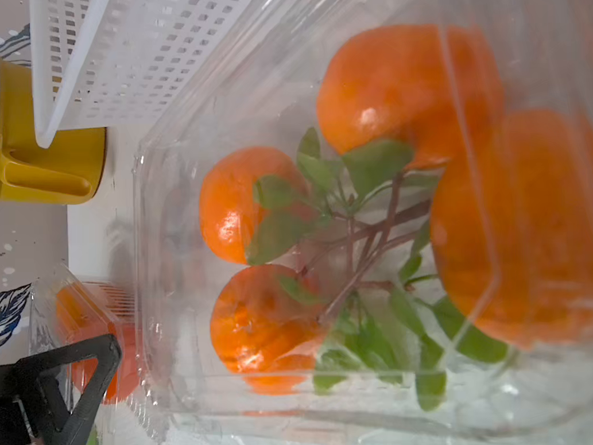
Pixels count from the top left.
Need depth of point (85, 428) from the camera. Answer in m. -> 0.21 m
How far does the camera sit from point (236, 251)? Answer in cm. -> 19 cm
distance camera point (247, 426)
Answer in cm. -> 26 cm
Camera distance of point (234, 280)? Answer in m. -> 0.19 m
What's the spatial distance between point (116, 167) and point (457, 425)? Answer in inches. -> 18 in
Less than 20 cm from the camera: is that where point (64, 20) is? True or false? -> false
